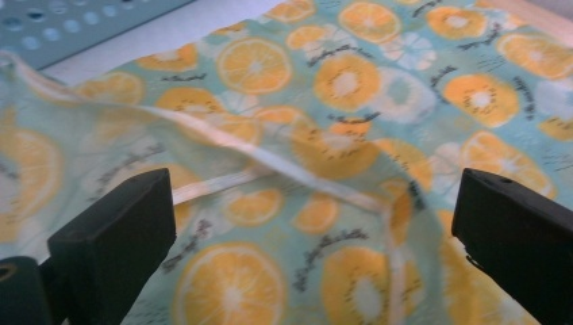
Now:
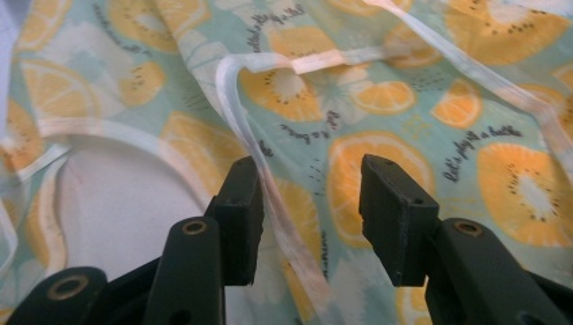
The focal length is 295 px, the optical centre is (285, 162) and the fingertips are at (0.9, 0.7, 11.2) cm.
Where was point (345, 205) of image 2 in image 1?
[205, 320]
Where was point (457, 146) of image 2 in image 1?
[308, 256]
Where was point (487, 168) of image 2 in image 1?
[332, 274]
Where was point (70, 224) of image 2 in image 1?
out of view
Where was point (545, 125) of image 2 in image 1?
[384, 225]
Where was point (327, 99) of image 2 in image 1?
[201, 208]
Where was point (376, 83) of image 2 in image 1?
[246, 193]
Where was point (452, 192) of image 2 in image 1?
[299, 302]
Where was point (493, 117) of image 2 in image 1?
[347, 220]
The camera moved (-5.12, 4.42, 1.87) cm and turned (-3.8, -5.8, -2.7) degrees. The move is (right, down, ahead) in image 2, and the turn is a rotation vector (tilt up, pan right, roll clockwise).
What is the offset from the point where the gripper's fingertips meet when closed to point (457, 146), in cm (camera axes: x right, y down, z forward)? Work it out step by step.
In image 1: (308, 256)
Lens distortion: small
Corrected for the turn = (308, 256) rotated by (3.8, 5.8, 2.7) degrees = (334, 238)
Disparity in x = 334 - 457 = -123 px
Pixels from centre = 334 - 285 = 49 px
Depth = (focal length · move right - pixels from centre · move ahead) / disparity = (295 · (-5.12) - 49 · 1.87) / (-123) = (-1510.4 - 91.63) / (-123) = -1602.03 / (-123) = 13.0 cm
Right of the camera = (x - centre x) · depth / focal length = (457 - 285) · 13.0 / 295 = 7.6 cm
Down from the camera = (y - centre y) · depth / focal length = (146 - 162) · 13.0 / 295 = -0.7 cm
From the fingertips = (right, down, depth) - fingertips = (7.6, -0.7, 13.0) - (0.9, 0.7, 11.2) = (6.7, -1.4, 1.8) cm
Is that point where the fingertips would close? no
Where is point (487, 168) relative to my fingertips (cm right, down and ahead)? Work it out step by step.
In image 1: (332, 274)
Lens distortion: small
Corrected for the turn = (332, 274) rotated by (3.8, 5.8, 2.7) degrees = (357, 257)
Disparity in x = 357 - 487 = -130 px
Pixels from centre = 357 - 285 = 72 px
Depth = (focal length · move right - pixels from centre · move ahead) / disparity = (295 · (-5.12) - 72 · 1.87) / (-130) = (-1510.4 - 134.64) / (-130) = -1645.04 / (-130) = 12.7 cm
Right of the camera = (x - centre x) · depth / focal length = (487 - 285) · 12.7 / 295 = 8.7 cm
Down from the camera = (y - centre y) · depth / focal length = (168 - 162) · 12.7 / 295 = 0.3 cm
From the fingertips = (right, down, depth) - fingertips = (8.7, 0.3, 12.7) - (0.9, 0.7, 11.2) = (7.8, -0.4, 1.5) cm
Is that point where the fingertips would close? no
